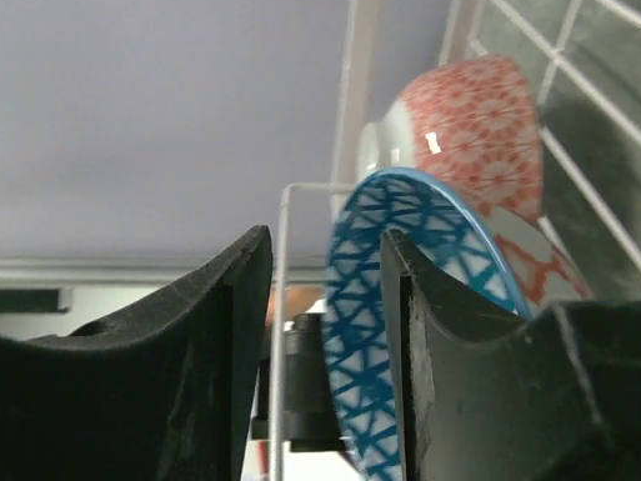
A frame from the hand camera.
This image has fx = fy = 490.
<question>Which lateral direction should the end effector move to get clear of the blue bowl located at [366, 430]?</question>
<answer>Left.</answer>
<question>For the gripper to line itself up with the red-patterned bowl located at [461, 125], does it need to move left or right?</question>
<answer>Right.</answer>
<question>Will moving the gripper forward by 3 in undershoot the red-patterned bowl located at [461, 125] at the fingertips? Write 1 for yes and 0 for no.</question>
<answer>0</answer>
